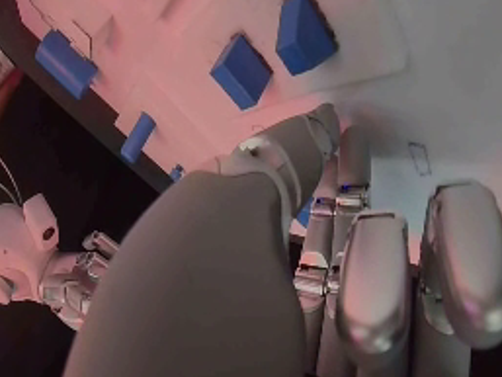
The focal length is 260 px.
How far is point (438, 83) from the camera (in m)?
0.080
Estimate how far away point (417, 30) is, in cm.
7.0
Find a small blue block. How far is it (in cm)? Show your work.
Position in the image: (305, 40)
Opposite edges: (283, 5), (318, 64)
Size in pixels = sqrt((318 - 283)^2 + (64 - 5)^2) = 69 px
True size: about 2.1 cm
Distance = focal length * true size / size in pixels = 260 * 2.1 / 69 = 7.9 cm
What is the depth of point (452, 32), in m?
0.063
